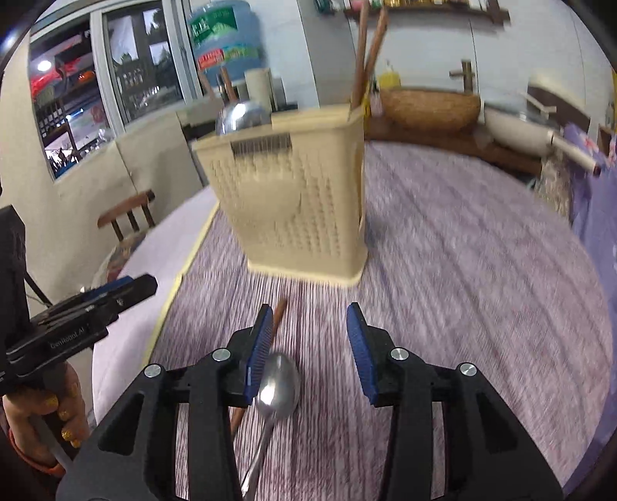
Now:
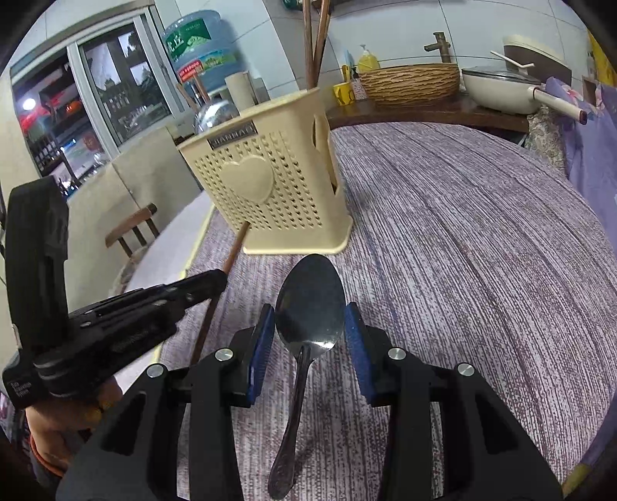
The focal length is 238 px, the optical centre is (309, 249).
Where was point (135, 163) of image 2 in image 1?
[139, 145]
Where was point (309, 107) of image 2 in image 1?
[355, 132]
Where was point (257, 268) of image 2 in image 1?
[262, 288]
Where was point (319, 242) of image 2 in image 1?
[333, 271]
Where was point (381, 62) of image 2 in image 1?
[402, 80]
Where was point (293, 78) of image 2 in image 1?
[313, 84]
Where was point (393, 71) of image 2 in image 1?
[416, 93]
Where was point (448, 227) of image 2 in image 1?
[462, 273]
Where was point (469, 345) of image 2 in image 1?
hidden
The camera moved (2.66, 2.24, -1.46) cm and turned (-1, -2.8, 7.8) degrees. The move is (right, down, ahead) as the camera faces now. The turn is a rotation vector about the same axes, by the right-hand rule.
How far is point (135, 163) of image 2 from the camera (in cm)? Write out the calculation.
In image 1: (139, 145)
Lens distortion: too large to triangulate
Estimated depth ~ 74.5 cm
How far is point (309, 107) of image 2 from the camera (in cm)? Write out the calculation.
In image 1: (355, 132)
Lens distortion: too large to triangulate
Estimated depth ~ 15.8 cm
